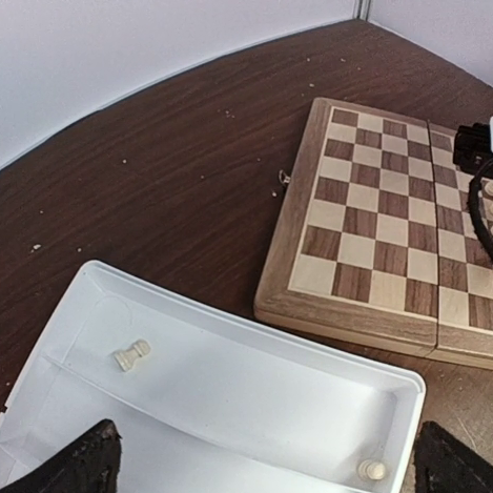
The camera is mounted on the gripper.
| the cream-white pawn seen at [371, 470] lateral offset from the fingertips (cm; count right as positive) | 6.8 |
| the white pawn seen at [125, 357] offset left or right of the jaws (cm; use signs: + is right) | -10.6 |
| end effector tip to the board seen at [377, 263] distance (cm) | 21.3 |
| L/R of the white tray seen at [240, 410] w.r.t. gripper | left |
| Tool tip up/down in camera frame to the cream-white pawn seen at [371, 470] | down |
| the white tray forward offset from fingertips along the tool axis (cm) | 11.1 |
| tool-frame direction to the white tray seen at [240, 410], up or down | down |
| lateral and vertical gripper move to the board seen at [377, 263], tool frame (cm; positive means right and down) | [8.9, 2.9] |
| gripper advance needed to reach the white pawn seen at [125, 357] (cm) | 12.9 |
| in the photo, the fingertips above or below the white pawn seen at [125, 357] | below |
